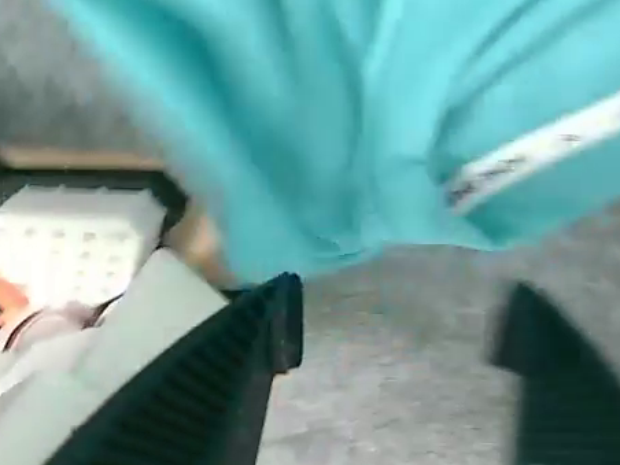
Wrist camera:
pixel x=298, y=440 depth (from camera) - 27.2 centimetres
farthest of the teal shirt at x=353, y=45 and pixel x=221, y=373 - the teal shirt at x=353, y=45
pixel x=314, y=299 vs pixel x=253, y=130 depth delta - 4.0 centimetres
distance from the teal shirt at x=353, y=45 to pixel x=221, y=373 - 8.7 centimetres
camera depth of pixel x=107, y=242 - 19.6 centimetres
